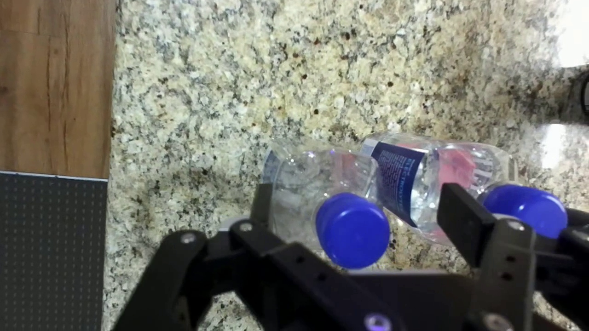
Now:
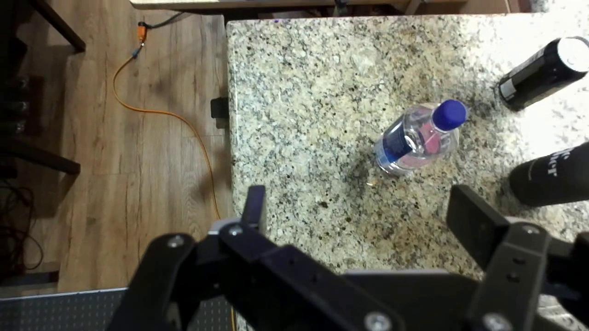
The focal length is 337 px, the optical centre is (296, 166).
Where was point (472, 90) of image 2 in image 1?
[541, 78]
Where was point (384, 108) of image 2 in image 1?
[390, 82]
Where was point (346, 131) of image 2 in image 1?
[317, 112]
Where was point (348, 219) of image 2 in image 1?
hidden
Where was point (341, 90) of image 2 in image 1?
[326, 33]
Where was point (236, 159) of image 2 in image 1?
[117, 127]
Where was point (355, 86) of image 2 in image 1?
[353, 31]
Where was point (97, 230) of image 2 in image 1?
[11, 102]
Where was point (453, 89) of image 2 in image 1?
[512, 71]
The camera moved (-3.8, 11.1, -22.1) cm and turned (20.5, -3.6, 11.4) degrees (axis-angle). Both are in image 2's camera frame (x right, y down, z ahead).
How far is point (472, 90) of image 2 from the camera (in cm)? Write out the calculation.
Same point in image 1: (541, 78)
Lens distortion: small
Corrected for the turn = (541, 78) rotated by (-20.5, 3.6, -11.4) degrees = (550, 150)
Shift in x = 550 - 472 = 78 px
Pixels from centre = 550 - 296 = 254 px
Depth = (focal length · move right - pixels from centre · move ahead) / shift = (337 · (-3.8) - 254 · (-22.1)) / 78 = (-1280.6 - (-5613.4)) / 78 = 4332.8 / 78 = 55.5 cm
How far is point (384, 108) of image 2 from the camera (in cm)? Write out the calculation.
Same point in image 1: (390, 82)
Lens distortion: small
Corrected for the turn = (390, 82) rotated by (-20.5, 3.6, -11.4) degrees = (403, 185)
Shift in y = 185 - 108 = 77 px
Pixels from centre = 185 - 166 = 19 px
Depth = (focal length · move down - pixels from centre · move ahead) / shift = (337 · 11.1 - 19 · (-22.1)) / 77 = (3740.7 - (-419.9)) / 77 = 4160.6 / 77 = 54.0 cm
